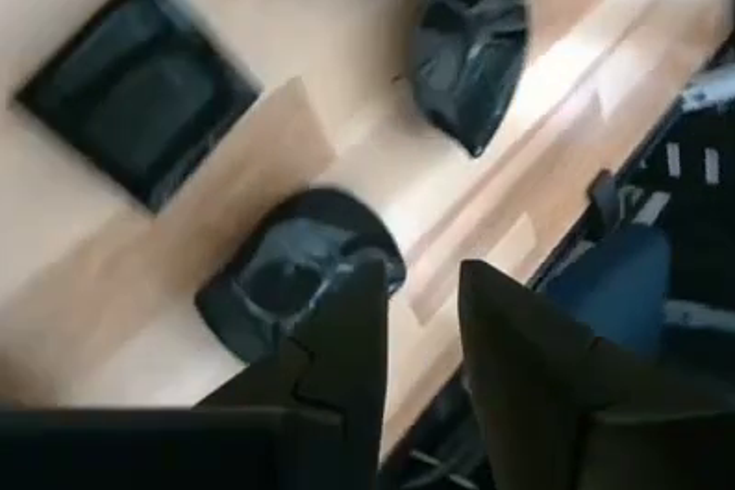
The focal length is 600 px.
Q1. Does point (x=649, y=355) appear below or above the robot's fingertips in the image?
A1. Point (x=649, y=355) appears below the robot's fingertips in the image.

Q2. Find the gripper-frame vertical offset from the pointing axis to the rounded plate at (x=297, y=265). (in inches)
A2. The gripper should go 2.4 inches down.

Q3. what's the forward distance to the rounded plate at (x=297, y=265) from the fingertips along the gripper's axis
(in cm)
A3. 12.7 centimeters forward.

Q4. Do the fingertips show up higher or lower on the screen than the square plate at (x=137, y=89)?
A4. The fingertips are lower in the picture.

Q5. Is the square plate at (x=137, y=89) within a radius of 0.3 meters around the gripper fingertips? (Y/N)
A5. Y.

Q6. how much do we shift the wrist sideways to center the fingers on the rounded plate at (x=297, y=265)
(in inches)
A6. Around 1.6 inches left.

